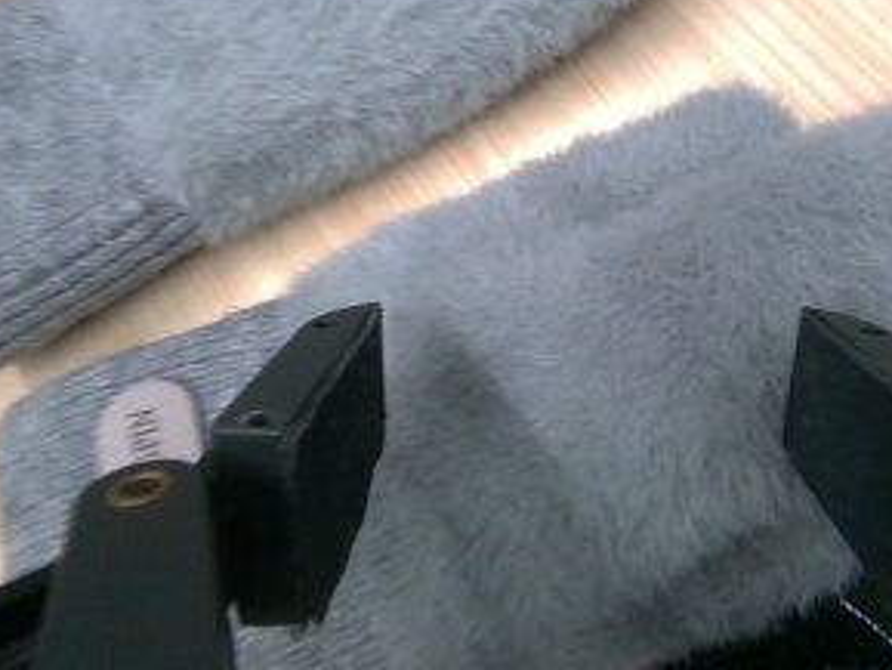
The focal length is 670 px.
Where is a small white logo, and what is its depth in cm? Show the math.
Location: (152, 430)
Opposite edges: (95, 431), (199, 417)
Span in pixels = √((199 − 95)² + (431 − 417)²) = 105 px
Actual span ≈ 1.8 cm
Depth = focal length × actual span / span in pixels = 670 × 1.8 / 105 = 11.5 cm
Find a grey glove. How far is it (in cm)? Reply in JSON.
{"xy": [115, 115], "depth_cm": 14.4}
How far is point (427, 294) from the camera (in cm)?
10.7
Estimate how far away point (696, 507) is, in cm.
10.4
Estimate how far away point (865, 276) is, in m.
0.10
